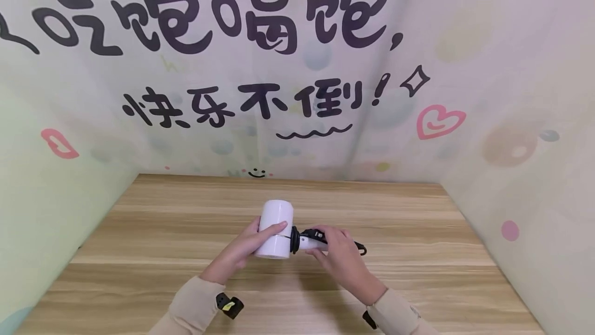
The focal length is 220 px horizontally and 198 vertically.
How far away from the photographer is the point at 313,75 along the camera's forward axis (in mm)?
468

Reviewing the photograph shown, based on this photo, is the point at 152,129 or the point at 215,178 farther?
the point at 215,178

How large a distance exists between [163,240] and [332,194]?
1.565ft

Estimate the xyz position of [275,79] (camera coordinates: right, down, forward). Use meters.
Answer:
(-0.050, -0.210, 0.481)

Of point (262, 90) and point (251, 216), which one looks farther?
point (251, 216)

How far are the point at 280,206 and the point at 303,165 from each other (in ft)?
0.82

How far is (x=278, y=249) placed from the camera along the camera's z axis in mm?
416

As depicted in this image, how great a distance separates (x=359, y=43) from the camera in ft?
1.37

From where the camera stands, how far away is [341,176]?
74.5 cm

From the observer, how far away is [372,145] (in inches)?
25.73

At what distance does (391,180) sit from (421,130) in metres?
0.24

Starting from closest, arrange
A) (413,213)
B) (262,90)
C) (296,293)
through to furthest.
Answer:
(296,293) → (262,90) → (413,213)

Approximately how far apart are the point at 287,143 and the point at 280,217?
0.820 feet

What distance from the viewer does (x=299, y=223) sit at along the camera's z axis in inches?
23.40

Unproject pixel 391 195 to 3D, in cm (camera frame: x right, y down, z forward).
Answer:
(30.4, 10.2, 72.4)

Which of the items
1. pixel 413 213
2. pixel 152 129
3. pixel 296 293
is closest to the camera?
pixel 296 293

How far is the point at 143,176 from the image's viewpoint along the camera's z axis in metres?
0.70

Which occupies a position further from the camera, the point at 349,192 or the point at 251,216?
the point at 349,192

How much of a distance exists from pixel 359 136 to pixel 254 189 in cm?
35.3

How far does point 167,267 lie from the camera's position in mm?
499

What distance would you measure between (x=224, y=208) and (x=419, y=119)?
0.60m

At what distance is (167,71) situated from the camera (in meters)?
0.44

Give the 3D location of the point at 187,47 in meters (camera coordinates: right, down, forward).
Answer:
(-0.208, -0.246, 0.415)
